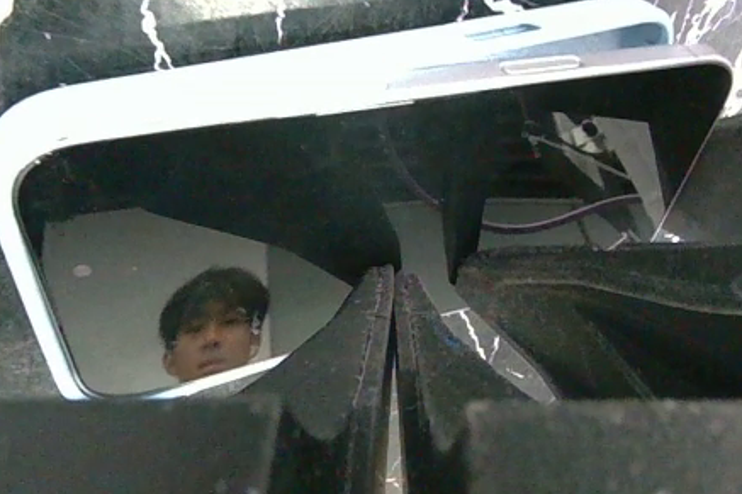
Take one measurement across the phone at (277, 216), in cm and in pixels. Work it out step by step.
Real size: about 14.9 cm
Edge pixels: (7, 261), (700, 147)
Apparent size = sqrt((700 - 7)^2 + (261 - 147)^2) = 702 px
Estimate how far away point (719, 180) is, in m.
0.165
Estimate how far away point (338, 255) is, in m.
0.139
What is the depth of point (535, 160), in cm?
14.4
